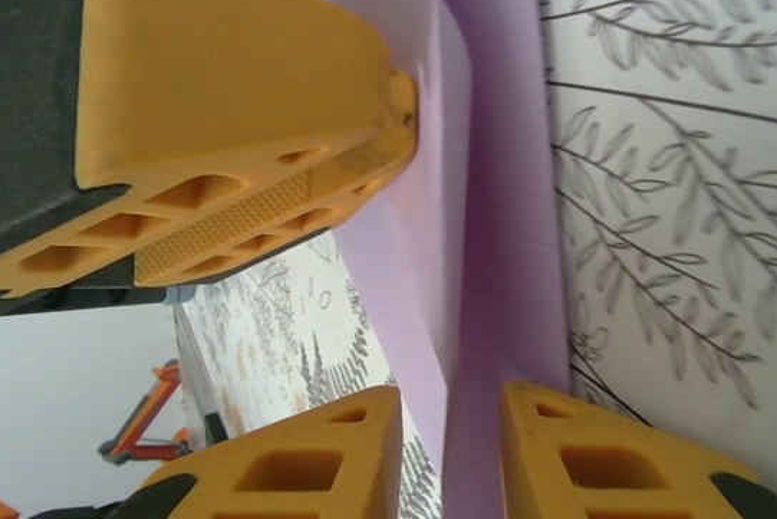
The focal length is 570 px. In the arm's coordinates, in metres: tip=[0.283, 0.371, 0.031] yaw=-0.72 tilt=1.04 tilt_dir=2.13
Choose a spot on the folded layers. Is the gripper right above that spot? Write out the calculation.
Folded layers: at (490, 150)
Going straight down, the gripper lands at: (524, 388)
Offset right in the image ~ -0.010 m
Offset up in the image ~ 0.042 m
Image right, in the arm's axes = (cos(yaw), sin(yaw)) = (cos(-0.72), sin(-0.72)) = (0.752, -0.659)
Image up, in the arm's axes = (-sin(yaw), cos(yaw)) = (0.659, 0.752)
Move = offset right * image right + offset up * image up = -0.010 * (0.752, -0.659) + 0.042 * (0.659, 0.752) = (0.020, 0.038) m
Goal = tip + move = (0.283, 0.371) + (0.020, 0.038) = (0.303, 0.409) m
Distance to move = sqrt(0.020**2 + 0.038**2) = 0.043 m
Lined up (within 0.02 m)? 0.043 >= 0.02, so no
